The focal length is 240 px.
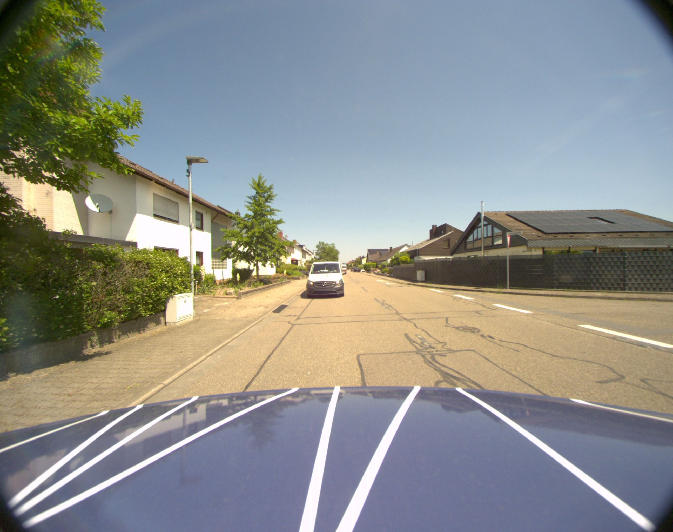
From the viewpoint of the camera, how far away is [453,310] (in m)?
8.41

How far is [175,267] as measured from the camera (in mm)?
6716

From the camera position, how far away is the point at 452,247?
29.0 meters

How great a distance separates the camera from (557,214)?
73.1 ft

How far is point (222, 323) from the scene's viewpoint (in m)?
7.20

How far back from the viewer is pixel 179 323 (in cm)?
633

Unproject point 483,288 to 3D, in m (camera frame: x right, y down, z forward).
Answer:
(8.88, 1.24, 14.38)

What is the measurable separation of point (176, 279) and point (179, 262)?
2.89ft

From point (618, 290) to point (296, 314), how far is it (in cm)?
1484

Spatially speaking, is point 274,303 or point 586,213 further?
point 586,213

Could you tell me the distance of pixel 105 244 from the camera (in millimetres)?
9670

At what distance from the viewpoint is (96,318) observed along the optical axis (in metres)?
4.40

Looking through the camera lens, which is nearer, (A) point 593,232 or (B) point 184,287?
(B) point 184,287

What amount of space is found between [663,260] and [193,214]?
24771 millimetres

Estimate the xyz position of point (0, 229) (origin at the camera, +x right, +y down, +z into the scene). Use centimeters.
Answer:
(-624, -72, 438)

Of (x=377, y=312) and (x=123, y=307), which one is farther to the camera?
(x=377, y=312)

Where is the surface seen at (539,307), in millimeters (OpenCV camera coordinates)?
(7287, 1403, 8556)

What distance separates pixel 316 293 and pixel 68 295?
8.09 m

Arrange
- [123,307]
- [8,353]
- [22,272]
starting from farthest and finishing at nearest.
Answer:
[123,307] → [22,272] → [8,353]

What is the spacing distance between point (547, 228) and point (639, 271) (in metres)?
9.67

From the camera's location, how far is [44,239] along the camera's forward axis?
221 inches

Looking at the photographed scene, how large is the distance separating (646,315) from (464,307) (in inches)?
189

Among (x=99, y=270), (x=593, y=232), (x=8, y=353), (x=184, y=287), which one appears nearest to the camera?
(x=8, y=353)
